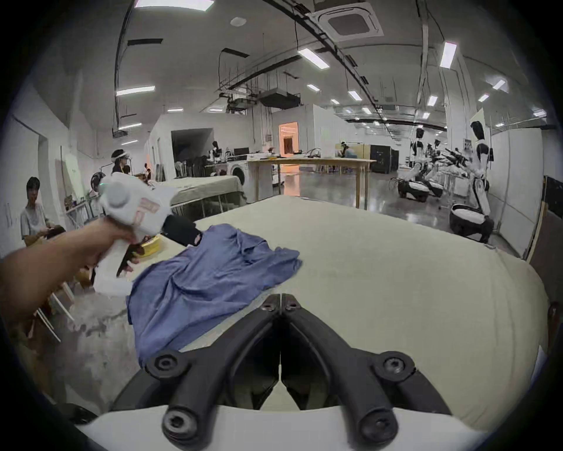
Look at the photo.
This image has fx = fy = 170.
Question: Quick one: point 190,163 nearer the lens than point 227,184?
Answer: No

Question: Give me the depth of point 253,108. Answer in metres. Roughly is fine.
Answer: 6.6 m

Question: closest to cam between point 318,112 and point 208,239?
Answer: Point 208,239

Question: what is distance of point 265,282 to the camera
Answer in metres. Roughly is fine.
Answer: 0.4 m

